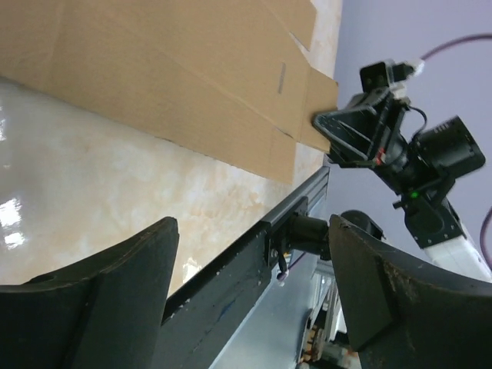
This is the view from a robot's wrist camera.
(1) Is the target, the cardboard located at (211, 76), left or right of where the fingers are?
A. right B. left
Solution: B.
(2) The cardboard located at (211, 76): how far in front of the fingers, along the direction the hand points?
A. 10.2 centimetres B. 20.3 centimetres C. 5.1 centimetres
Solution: A.
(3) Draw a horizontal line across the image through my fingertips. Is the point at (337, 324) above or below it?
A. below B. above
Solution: A.
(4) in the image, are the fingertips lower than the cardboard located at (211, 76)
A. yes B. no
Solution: A.
